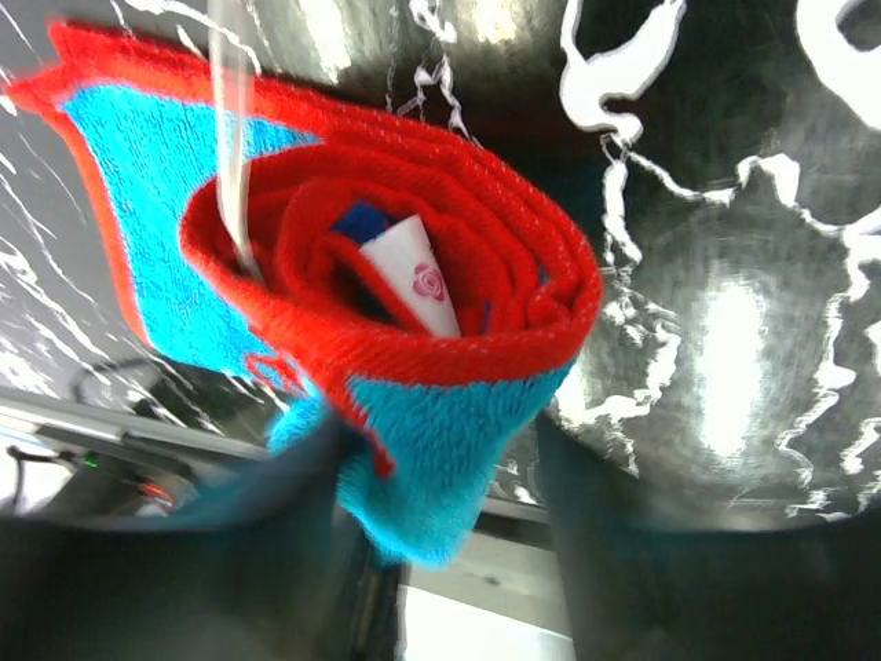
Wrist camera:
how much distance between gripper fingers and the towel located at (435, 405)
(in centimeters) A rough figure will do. 6
